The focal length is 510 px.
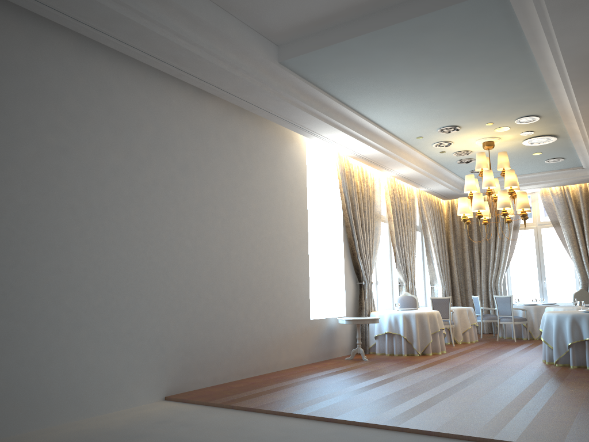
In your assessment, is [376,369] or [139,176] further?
[376,369]

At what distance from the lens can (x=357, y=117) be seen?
29.3 feet

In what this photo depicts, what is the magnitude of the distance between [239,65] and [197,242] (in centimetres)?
242

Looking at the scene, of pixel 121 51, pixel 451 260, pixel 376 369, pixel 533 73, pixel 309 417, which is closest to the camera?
pixel 309 417

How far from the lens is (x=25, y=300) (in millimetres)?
4965

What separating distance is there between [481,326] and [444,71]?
8.32 meters

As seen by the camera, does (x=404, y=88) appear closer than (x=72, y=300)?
No

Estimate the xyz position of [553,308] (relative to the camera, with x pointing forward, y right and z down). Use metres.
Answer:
(11.09, 5.63, 1.91)

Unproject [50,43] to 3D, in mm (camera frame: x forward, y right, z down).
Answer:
(5469, -2612, -1902)

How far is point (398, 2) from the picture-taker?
5.95m

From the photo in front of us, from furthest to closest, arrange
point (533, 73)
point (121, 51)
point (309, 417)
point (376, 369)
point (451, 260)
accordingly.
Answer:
1. point (451, 260)
2. point (376, 369)
3. point (533, 73)
4. point (121, 51)
5. point (309, 417)

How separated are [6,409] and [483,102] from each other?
7882mm

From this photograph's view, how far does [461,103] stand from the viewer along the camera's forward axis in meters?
8.52

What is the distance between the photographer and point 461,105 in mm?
8626

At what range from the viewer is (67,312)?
17.5 feet

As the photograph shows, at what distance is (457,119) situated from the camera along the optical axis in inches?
368

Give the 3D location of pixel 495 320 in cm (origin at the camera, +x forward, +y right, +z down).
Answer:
(1331, 524, 260)

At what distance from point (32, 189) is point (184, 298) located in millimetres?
2398

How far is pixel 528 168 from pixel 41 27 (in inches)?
459

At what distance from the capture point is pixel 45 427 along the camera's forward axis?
5013 millimetres

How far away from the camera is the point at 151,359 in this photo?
617 centimetres

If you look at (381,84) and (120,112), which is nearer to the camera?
(120,112)

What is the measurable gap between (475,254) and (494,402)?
10201mm
